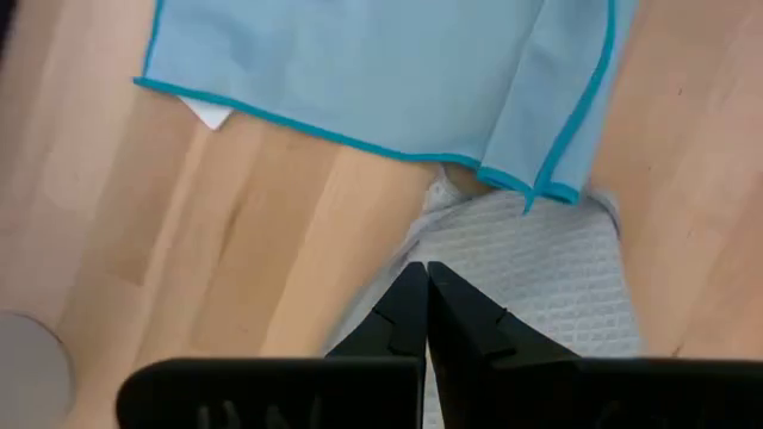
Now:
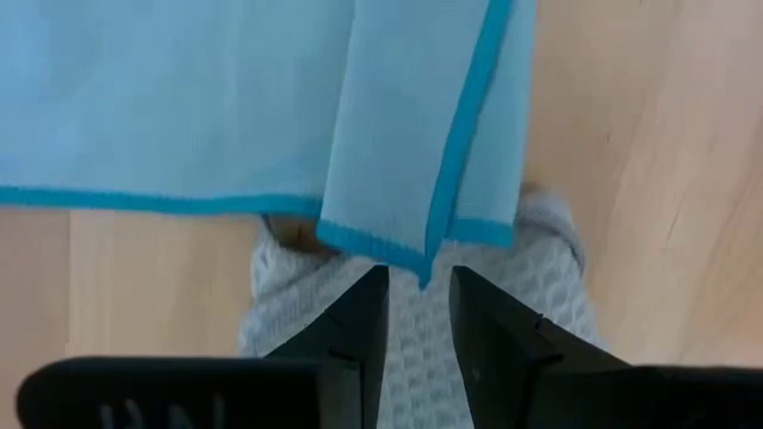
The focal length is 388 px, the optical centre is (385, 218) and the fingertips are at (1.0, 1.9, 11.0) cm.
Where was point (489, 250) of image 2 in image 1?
[562, 207]
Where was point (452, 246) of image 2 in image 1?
[542, 200]
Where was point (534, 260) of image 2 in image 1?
[590, 223]
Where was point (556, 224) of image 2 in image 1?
[607, 205]
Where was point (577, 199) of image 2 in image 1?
[623, 203]
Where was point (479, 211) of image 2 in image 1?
[564, 180]
